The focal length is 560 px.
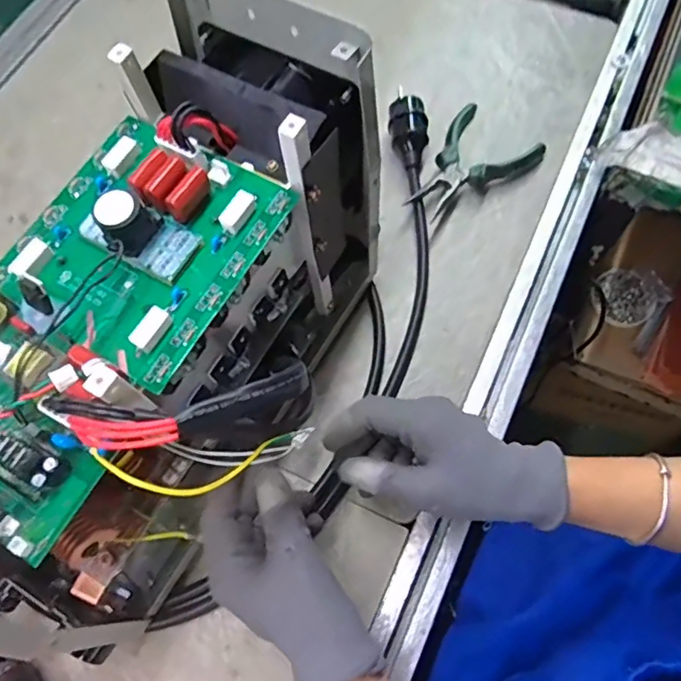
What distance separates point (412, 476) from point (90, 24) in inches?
25.03

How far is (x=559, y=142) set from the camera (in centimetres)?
57.1

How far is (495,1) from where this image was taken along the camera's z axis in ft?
2.156

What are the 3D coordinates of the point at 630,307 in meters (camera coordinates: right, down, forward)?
(0.459, -0.052, 0.878)

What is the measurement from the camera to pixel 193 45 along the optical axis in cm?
37.8

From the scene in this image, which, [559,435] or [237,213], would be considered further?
[559,435]

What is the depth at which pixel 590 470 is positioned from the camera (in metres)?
0.361

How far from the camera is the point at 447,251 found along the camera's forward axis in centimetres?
52.4

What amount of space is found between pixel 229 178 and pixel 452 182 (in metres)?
0.275

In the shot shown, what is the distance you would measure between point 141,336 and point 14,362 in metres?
0.058

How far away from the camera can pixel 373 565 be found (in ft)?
1.376

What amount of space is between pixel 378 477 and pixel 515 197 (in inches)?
13.15

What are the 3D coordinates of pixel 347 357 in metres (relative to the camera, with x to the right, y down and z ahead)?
(0.007, 0.016, 0.491)

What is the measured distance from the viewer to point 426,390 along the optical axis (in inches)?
18.60

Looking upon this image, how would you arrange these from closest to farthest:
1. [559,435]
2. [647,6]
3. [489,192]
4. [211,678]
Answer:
1. [211,678]
2. [489,192]
3. [647,6]
4. [559,435]

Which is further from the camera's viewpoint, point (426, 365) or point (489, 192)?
point (489, 192)

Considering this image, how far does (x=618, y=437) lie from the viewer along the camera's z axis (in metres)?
1.128

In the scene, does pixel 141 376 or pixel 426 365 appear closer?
pixel 141 376

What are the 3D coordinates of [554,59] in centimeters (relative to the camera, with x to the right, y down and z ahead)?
(23.3, -30.4, 61.8)

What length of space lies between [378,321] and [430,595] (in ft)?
0.750

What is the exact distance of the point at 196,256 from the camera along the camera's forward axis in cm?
30.8

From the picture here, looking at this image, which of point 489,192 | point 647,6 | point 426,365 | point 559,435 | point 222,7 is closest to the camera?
point 222,7

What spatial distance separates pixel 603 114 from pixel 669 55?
81mm
